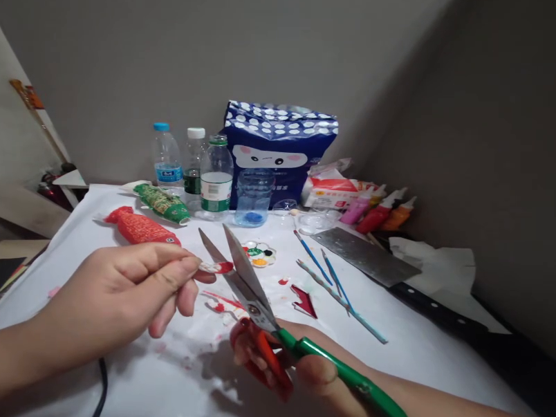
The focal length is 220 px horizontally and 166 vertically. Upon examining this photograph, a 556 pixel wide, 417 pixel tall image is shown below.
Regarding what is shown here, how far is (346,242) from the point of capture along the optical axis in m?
0.488

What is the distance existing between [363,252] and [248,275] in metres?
0.371

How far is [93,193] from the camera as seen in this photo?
0.494 meters

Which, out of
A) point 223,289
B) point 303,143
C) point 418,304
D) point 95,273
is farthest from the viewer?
point 303,143

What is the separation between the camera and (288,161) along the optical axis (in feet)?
1.528

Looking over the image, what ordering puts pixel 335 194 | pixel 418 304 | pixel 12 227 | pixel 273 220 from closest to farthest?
pixel 418 304
pixel 273 220
pixel 335 194
pixel 12 227

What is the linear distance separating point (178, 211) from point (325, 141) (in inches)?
13.01

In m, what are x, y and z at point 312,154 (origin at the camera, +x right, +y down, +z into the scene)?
(0.058, -0.135, 0.463)

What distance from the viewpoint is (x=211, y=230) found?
0.441 metres

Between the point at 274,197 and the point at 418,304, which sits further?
the point at 274,197

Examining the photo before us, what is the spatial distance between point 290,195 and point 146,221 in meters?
0.336

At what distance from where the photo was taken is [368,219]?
52.0cm

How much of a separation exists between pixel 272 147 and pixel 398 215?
0.315m

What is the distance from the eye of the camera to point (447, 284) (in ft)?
1.345

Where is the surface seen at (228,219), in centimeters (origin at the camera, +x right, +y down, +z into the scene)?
(-11.1, 3.4, 48.5)

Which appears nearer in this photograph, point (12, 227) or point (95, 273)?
point (95, 273)

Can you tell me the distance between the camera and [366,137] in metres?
0.632

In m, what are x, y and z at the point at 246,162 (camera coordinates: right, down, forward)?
(-0.067, -0.125, 0.462)

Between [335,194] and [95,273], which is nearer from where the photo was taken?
[95,273]

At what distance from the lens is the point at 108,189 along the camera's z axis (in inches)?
19.82

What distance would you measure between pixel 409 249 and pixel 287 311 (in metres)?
0.268

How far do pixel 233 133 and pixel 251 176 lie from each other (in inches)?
4.19

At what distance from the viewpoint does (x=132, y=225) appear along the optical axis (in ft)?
1.051
